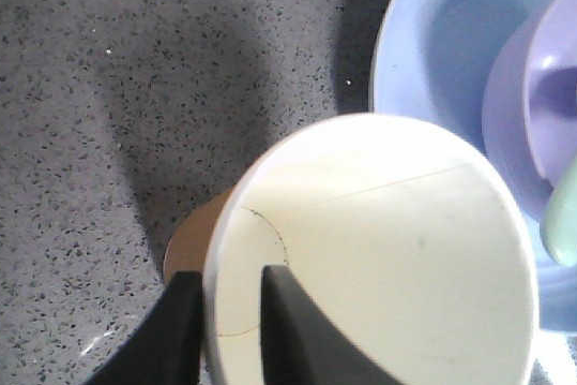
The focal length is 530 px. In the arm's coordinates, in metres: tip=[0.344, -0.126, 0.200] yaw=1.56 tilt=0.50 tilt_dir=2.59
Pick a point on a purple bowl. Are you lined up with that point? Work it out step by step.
Purple bowl: at (515, 117)
Where the gripper would land: (151, 250)
Error right in the image ≈ 0.149 m
Error up in the image ≈ 0.060 m
Image right, in the arm's axes = (cos(yaw), sin(yaw)) = (cos(1.56), sin(1.56)) = (0.011, 1.000)
Image up, in the arm's axes = (-sin(yaw), cos(yaw)) = (-1.000, 0.011)
Move = error right × image right + error up × image up = 0.149 × (0.011, 1.000) + 0.060 × (-1.000, 0.011) = (-0.058, 0.150) m
New position = tip + move = (0.344, -0.126) + (-0.058, 0.150) = (0.286, 0.024) m
Distance to move = √((-0.058)² + 0.150²) = 0.161 m
Lined up (within 0.02 m)? 0.161 ≥ 0.02, so no
